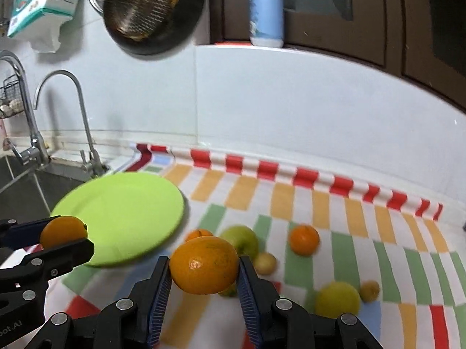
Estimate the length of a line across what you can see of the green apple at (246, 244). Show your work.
Real size ≈ 4.5 cm
Opposite edges: (229, 227), (257, 254)
Apparent size = √((257 - 229)² + (254 - 227)²) = 39 px
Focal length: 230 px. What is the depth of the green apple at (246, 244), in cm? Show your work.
Distance from the camera = focal length · real size / apparent size = 230 · 4.5 / 39 = 26.5 cm
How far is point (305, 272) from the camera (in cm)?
24.7
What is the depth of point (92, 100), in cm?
48.8
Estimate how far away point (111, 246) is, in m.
0.277
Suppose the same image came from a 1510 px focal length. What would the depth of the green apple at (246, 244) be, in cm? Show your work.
Distance from the camera = focal length · real size / apparent size = 1510 · 4.5 / 39 = 174.2 cm
